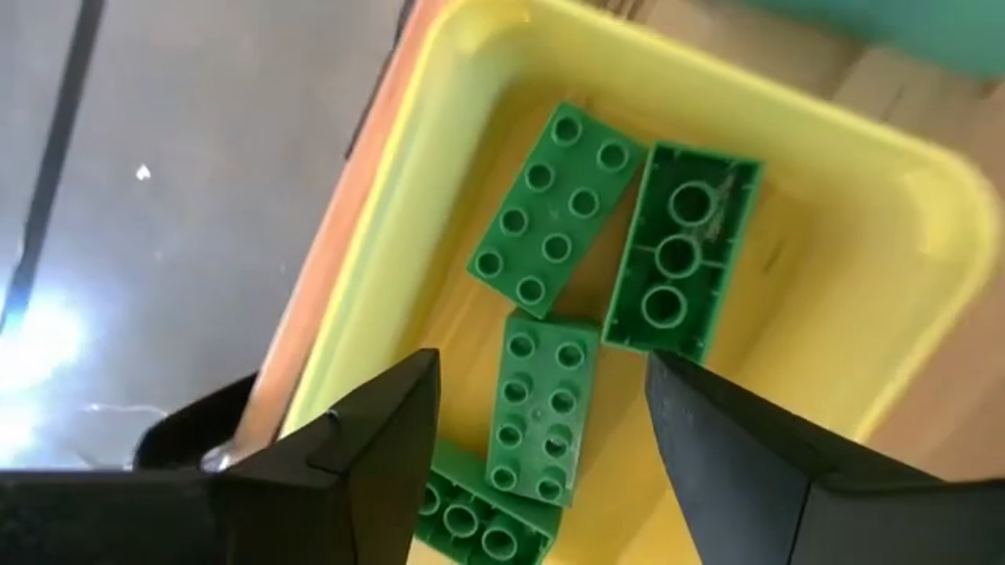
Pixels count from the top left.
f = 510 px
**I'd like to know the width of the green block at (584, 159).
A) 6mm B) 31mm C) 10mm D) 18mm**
B)

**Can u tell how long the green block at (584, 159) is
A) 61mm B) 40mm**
A)

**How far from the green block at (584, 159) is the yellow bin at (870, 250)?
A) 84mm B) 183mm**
A)

